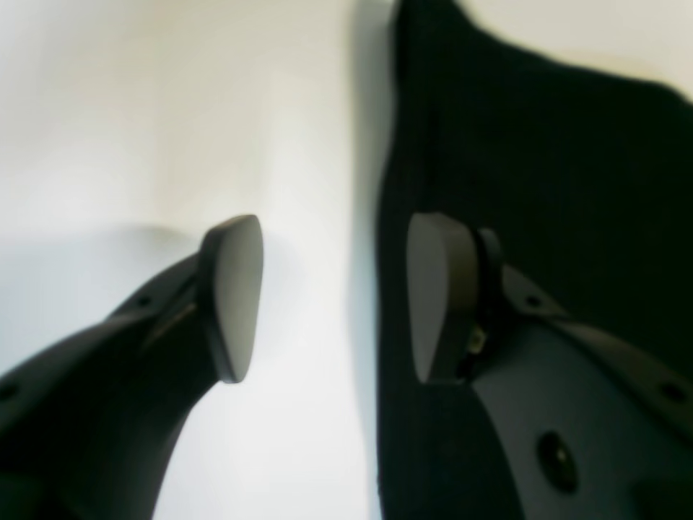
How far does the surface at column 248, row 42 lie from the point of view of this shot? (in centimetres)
about 15.2 centimetres

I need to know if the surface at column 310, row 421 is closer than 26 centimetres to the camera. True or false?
true

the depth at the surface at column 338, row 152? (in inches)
about 6.2 inches

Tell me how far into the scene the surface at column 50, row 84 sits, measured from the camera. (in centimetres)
about 13.1 centimetres

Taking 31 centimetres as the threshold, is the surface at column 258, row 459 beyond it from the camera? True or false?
false

